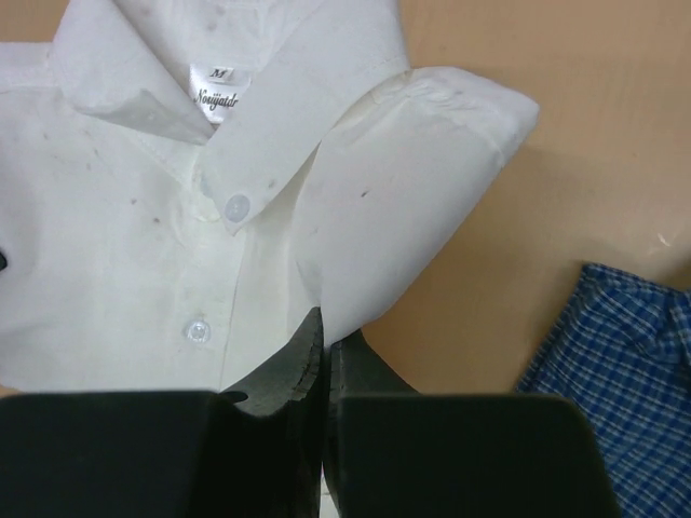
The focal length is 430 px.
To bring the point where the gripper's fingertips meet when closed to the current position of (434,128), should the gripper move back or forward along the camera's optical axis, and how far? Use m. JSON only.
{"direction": "back", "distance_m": 0.023}

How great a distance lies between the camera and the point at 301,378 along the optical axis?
0.279ft

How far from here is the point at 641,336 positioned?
0.620ft

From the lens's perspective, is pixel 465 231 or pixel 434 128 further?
pixel 465 231

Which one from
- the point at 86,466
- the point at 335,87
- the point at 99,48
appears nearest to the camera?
the point at 86,466

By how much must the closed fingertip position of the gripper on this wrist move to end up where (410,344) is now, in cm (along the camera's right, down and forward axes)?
(4.4, 3.1, 11.1)

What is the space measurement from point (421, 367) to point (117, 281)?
175 mm

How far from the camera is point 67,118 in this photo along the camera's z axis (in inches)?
8.62

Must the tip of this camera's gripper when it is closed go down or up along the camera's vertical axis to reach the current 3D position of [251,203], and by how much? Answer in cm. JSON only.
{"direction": "up", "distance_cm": 4.3}

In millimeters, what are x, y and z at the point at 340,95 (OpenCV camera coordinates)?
(-3, -61, 155)

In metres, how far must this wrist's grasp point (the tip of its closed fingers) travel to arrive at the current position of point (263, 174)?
0.066

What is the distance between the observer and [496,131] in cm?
11.9

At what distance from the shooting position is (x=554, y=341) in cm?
22.2

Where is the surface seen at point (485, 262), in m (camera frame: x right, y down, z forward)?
(0.077, 0.000, 0.239)

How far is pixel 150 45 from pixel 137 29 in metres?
0.010

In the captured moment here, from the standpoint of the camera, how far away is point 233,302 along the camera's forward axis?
7.78 inches

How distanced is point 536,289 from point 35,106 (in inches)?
11.10

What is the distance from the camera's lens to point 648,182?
0.205m

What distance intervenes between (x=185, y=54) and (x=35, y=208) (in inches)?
4.31

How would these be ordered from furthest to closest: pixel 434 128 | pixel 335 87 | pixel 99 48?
pixel 99 48, pixel 335 87, pixel 434 128

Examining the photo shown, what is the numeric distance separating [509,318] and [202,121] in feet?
0.616

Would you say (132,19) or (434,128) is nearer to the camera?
(434,128)

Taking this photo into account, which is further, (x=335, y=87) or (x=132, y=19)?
(x=132, y=19)

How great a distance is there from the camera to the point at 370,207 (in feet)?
0.413

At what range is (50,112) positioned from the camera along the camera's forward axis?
8.66 inches

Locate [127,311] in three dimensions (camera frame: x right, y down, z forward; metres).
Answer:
(-0.109, 0.024, 0.210)

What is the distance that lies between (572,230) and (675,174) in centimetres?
5.0
